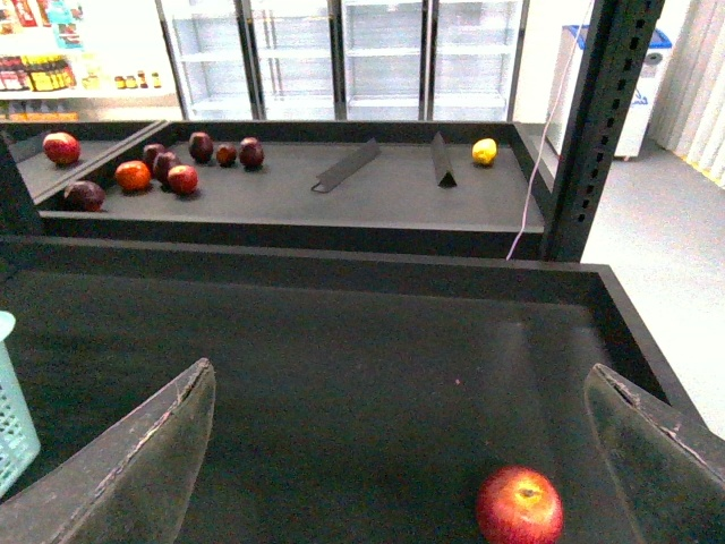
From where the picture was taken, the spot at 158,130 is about 148.3cm away.
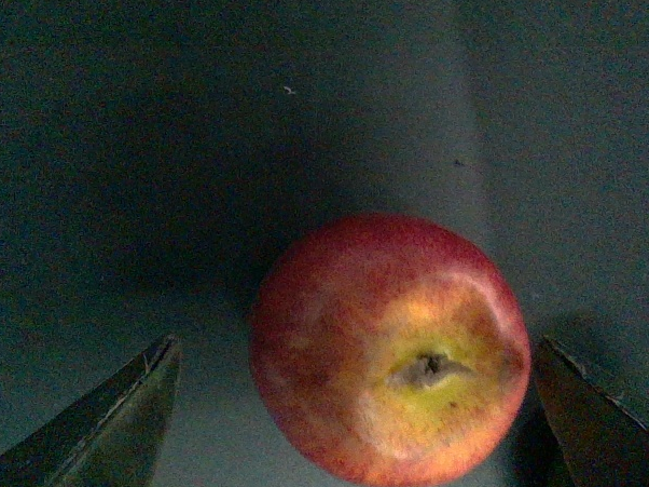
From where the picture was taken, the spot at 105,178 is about 16.2cm away.
